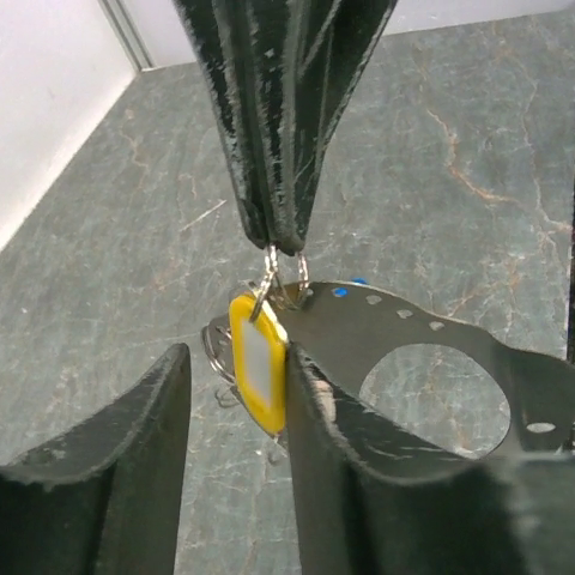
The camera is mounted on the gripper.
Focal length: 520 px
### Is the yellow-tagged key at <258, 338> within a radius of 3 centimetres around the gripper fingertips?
Yes

